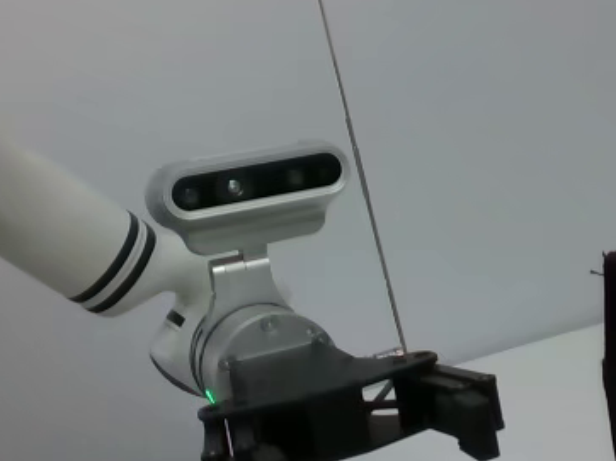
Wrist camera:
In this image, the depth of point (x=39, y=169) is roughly 516 mm.
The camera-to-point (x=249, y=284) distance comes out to 530 mm.
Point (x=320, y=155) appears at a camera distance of 497 mm.
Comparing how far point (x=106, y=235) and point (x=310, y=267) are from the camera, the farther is point (x=310, y=267).
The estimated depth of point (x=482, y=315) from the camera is 925 mm.
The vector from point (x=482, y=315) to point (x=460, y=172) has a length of 133 mm.
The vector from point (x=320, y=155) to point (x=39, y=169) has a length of 137 mm.
